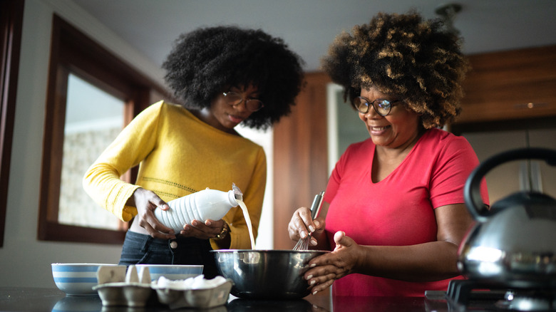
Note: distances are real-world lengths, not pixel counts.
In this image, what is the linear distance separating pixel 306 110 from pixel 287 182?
26.5 inches

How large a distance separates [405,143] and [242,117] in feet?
1.91

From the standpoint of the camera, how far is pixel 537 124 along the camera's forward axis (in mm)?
3670

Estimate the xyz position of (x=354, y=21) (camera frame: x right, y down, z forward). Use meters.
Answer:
(0.54, -0.96, 3.21)

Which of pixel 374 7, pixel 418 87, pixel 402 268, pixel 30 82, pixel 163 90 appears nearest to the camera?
pixel 402 268

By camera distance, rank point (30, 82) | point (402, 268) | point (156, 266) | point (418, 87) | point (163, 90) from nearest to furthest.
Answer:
1. point (156, 266)
2. point (402, 268)
3. point (418, 87)
4. point (30, 82)
5. point (163, 90)

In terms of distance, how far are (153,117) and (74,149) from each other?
1953mm

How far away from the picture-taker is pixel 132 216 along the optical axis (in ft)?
4.42

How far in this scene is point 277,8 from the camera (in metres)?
3.02

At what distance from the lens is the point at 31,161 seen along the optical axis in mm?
2506

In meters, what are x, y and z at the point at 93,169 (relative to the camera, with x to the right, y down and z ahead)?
(-0.56, 0.04, 1.37)

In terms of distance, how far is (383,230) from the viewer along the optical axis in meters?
1.28

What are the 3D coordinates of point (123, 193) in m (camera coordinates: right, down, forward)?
(-0.43, 0.10, 1.27)

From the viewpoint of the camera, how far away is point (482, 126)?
149 inches

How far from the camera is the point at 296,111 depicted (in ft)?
13.4

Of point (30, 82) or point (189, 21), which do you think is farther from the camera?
point (189, 21)

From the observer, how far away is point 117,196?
1282 millimetres

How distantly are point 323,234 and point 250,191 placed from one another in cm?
37

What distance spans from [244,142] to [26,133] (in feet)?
4.86

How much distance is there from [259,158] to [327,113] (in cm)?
244

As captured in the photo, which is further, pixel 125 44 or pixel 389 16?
pixel 125 44

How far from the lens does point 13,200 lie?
7.82 feet
